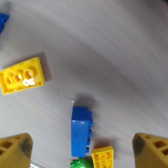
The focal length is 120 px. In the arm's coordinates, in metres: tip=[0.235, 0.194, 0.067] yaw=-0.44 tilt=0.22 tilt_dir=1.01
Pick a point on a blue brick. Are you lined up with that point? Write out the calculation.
Blue brick: pixel (81, 129)
Spot straight below the gripper: (85, 125)
Error right in the picture ~ -0.005 m
Error up in the picture ~ -0.006 m
Picture right, in the arm's axes = (cos(yaw), sin(yaw)) = (cos(-0.44), sin(-0.44)) = (0.905, -0.426)
Picture up, in the arm's axes = (-sin(yaw), cos(yaw)) = (0.426, 0.905)
Move = error right * picture right + error up * picture up = -0.005 * (0.905, -0.426) + (-0.006) * (0.426, 0.905) = (-0.007, -0.003) m
Target = tip + move = (0.235, 0.194) + (-0.007, -0.003) = (0.228, 0.191) m
Distance to move = sqrt((-0.007)**2 + (-0.003)**2) = 0.008 m
Lined up (within 0.02 m)? 0.008 < 0.02, so yes
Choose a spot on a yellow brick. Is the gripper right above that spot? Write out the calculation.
Yellow brick: pixel (20, 75)
Spot straight below the gripper: (85, 125)
Error right in the picture ~ -0.074 m
Error up in the picture ~ 0.051 m
Picture right, in the arm's axes = (cos(yaw), sin(yaw)) = (cos(-0.44), sin(-0.44)) = (0.905, -0.426)
Picture up, in the arm's axes = (-sin(yaw), cos(yaw)) = (0.426, 0.905)
Move = error right * picture right + error up * picture up = -0.074 * (0.905, -0.426) + 0.051 * (0.426, 0.905) = (-0.045, 0.078) m
Target = tip + move = (0.235, 0.194) + (-0.045, 0.078) = (0.190, 0.272) m
Distance to move = sqrt((-0.045)**2 + 0.078**2) = 0.090 m
Lined up (within 0.02 m)? 0.090 >= 0.02, so no
